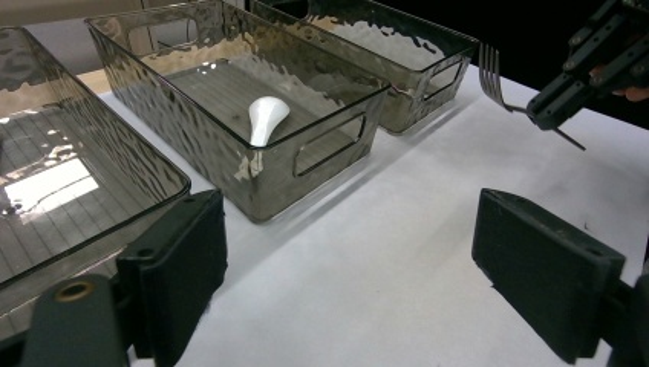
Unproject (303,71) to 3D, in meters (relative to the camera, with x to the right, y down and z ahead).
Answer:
(-0.022, -0.121, 0.357)

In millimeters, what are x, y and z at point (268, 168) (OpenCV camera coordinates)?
(-37, -10, 223)

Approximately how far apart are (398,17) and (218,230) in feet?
1.520

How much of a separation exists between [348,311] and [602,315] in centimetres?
17.0

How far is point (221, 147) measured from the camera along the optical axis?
234 mm

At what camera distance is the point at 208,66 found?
0.430 m

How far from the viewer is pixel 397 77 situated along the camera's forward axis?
33.1 centimetres

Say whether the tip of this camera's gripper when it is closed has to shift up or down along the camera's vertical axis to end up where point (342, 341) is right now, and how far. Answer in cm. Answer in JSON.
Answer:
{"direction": "down", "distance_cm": 9.0}

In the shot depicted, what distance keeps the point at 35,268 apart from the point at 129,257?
4.35 inches

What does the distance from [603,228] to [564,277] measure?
31.6cm

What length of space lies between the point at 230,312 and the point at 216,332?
1.4 centimetres

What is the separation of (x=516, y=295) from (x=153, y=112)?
312 mm

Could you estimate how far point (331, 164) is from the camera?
286 millimetres

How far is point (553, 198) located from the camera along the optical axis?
1.069 ft

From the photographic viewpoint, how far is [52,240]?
8.84 inches

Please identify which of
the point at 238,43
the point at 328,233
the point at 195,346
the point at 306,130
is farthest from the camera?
the point at 238,43

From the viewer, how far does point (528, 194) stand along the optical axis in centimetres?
32.5

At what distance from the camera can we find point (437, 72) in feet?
1.147

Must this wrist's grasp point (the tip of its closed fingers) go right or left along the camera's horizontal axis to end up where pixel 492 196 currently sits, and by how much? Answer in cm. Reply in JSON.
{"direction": "right", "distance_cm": 3.5}

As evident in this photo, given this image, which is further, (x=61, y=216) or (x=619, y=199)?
(x=619, y=199)

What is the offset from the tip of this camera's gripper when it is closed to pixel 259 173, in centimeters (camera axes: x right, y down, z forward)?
(-5.3, -1.4, 10.7)

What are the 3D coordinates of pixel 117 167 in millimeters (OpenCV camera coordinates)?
(-175, -14, 278)

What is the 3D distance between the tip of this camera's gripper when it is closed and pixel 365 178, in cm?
20.3

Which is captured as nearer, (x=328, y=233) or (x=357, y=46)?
(x=328, y=233)

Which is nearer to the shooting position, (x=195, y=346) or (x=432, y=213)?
(x=195, y=346)

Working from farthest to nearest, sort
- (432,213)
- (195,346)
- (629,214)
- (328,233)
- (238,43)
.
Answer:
1. (238,43)
2. (629,214)
3. (432,213)
4. (328,233)
5. (195,346)

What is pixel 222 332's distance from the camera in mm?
199
